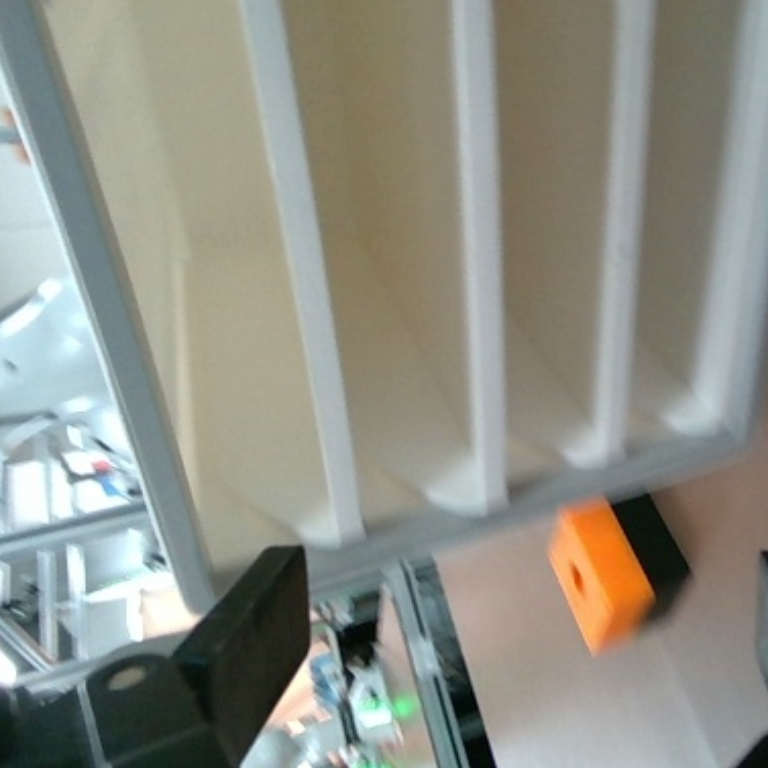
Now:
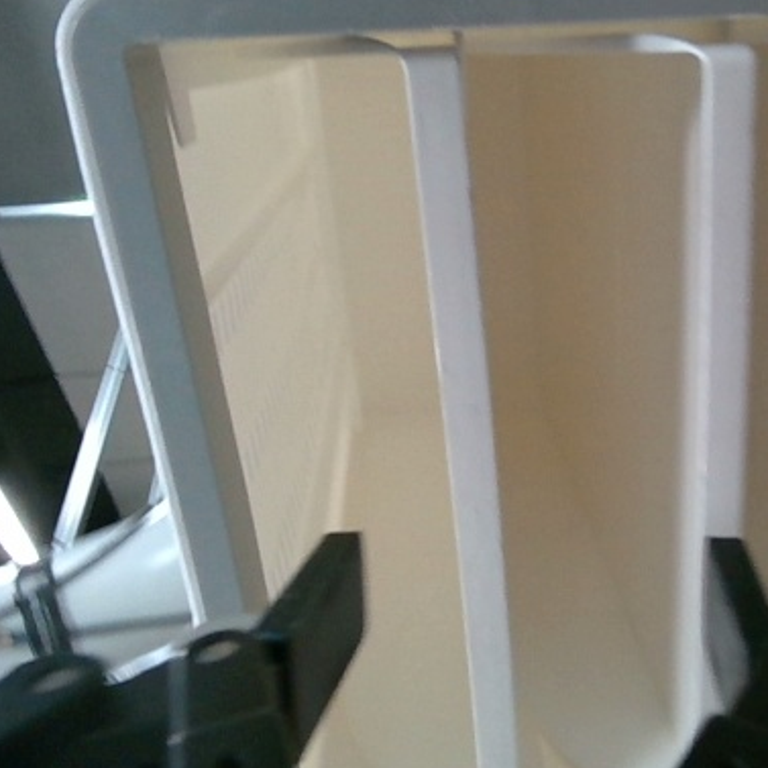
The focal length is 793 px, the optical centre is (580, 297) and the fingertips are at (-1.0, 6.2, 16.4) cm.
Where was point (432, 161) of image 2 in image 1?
[257, 18]
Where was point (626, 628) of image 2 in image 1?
[436, 392]
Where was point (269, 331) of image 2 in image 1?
[114, 159]
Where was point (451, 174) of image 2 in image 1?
[272, 27]
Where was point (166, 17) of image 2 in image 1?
out of view
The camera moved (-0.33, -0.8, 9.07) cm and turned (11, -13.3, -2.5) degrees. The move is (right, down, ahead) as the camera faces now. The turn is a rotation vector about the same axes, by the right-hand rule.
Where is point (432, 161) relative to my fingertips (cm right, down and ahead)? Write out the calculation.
Match in image 1: (257, 18)
Lens distortion: small
With the camera's turn undone = (257, 18) rotated by (-11, 13.3, 2.5) degrees = (474, 184)
Shift in x = 474 - 432 = 42 px
Pixels from centre = 474 - 580 = -106 px
Depth = (focal length * move right - pixels from centre * move ahead) / shift = (793 * (-0.33) - (-106) * 9.07) / 42 = (-261.69 - (-961.42)) / 42 = 699.73 / 42 = 16.7 cm
Right of the camera = (x - centre x) * depth / focal length = (432 - 580) * 16.7 / 793 = -3.1 cm
Down from the camera = (y - centre y) * depth / focal length = (161 - 297) * 16.7 / 793 = -2.9 cm
From the fingertips = (right, down, depth) - fingertips = (-3.1, -2.9, 16.7) - (-1.0, 6.2, 16.4) = (-2.1, -9.1, 0.3) cm
Is that point where the fingertips would close? no
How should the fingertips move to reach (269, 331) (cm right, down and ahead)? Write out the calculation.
Match in image 1: (114, 159)
Lens distortion: small
With the camera's turn undone = (114, 159) rotated by (-11, 13.3, 2.5) degrees = (343, 305)
Shift in x = 343 - 269 = 74 px
Pixels from centre = 343 - 580 = -237 px
Depth = (focal length * move right - pixels from centre * move ahead) / shift = (793 * (-0.33) - (-237) * 9.07) / 74 = (-261.69 - (-2149.59)) / 74 = 1887.9 / 74 = 25.5 cm
Right of the camera = (x - centre x) * depth / focal length = (269 - 580) * 25.5 / 793 = -10.0 cm
Down from the camera = (y - centre y) * depth / focal length = (331 - 297) * 25.5 / 793 = 1.1 cm
From the fingertips = (right, down, depth) - fingertips = (-10.0, 1.1, 25.5) - (-1.0, 6.2, 16.4) = (-9.0, -5.1, 9.1) cm
Is that point where the fingertips would close? no
